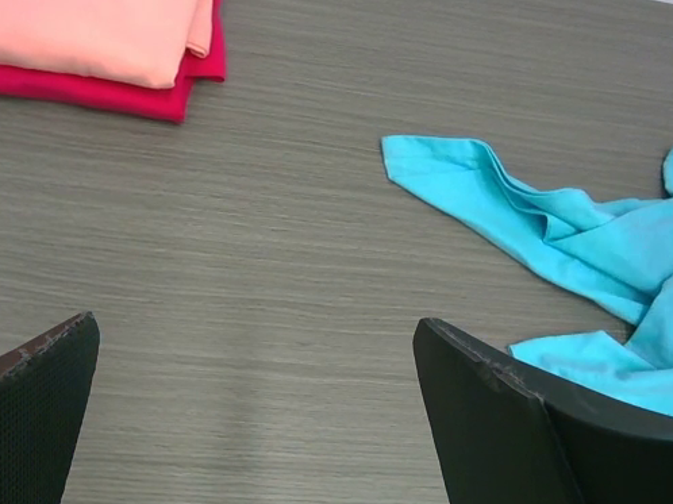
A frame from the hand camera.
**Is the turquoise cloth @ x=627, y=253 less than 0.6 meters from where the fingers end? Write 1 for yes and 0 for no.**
1

